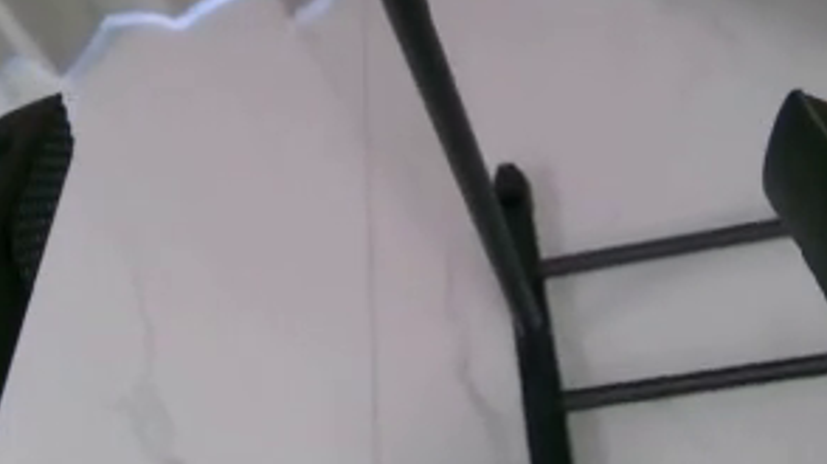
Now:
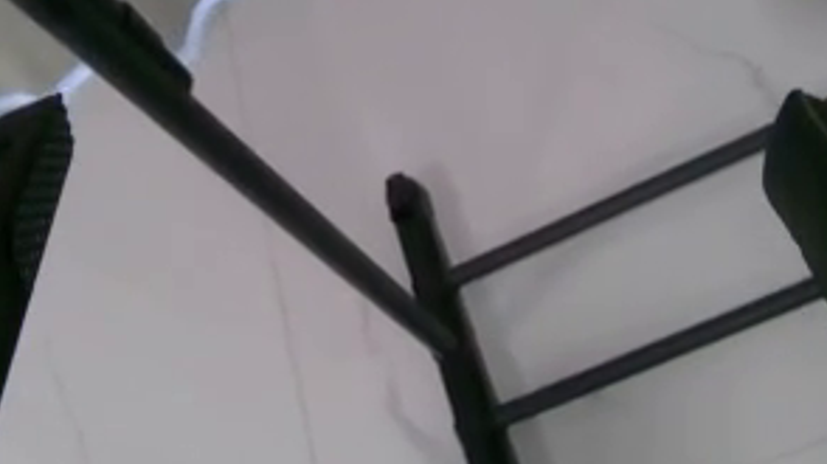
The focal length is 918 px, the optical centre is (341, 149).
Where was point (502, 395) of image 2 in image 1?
[568, 382]
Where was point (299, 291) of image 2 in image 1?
[389, 247]
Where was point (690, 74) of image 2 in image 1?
hidden
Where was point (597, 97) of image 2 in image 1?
[712, 137]
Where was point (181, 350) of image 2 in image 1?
[263, 275]
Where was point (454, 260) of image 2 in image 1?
[545, 253]
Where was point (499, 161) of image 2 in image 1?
[605, 174]
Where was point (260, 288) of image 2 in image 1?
[351, 236]
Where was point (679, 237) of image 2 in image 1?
[766, 280]
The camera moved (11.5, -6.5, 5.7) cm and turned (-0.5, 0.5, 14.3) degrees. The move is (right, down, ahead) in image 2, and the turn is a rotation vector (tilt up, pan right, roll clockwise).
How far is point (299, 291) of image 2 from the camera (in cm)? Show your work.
Match in image 1: (389, 247)
Lens distortion: small
Without the rotation = (389, 247) rotated by (0.5, -0.5, -14.3) degrees = (403, 225)
Shift in x = 403 - 299 = 104 px
Pixels from centre = 403 - 341 = 62 px
Depth = (focal length * move right - pixels from centre * move ahead) / shift = (918 * 11.5 - 62 * 5.7) / 104 = (10557 - 353.4) / 104 = 10203.6 / 104 = 98.1 cm
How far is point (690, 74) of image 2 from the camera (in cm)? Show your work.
Match in image 1: hidden, so can't triangulate
Depth ~ 89.4 cm
